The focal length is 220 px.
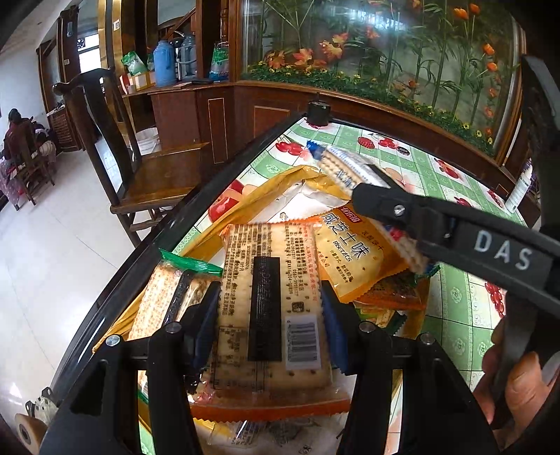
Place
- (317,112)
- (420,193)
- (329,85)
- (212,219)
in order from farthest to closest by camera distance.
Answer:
(329,85) > (317,112) > (420,193) > (212,219)

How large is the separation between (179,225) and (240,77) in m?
1.270

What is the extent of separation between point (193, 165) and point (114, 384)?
2.942 feet

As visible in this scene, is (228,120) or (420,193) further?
(228,120)

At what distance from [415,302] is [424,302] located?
0.47 inches

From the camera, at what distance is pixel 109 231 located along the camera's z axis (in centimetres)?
117.7

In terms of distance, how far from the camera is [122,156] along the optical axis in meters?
0.686

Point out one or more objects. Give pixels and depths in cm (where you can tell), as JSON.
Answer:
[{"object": "wooden chair", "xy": [115, 147], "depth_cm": 63.3}, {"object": "open yellow bag", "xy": [270, 188], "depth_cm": 22.2}, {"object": "blue-edged cracker packet", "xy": [341, 165]}, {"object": "orange-edged cracker packet", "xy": [270, 251], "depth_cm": 12.9}, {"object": "yellow biscuit packet", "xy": [353, 259], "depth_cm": 13.8}]

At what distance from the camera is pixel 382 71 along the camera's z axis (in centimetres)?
81.9

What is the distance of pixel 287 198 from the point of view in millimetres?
258

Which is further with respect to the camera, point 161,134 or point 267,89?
point 161,134

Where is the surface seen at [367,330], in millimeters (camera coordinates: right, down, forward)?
(38, 39, 72)

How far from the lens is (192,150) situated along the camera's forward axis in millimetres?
923

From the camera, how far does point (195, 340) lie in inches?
2.82

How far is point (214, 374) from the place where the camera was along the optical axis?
76 millimetres

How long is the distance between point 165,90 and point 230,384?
1.518 metres

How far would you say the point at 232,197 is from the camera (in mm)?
260

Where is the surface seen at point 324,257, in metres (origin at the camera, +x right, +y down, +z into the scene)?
(0.038, 0.019, 0.145)
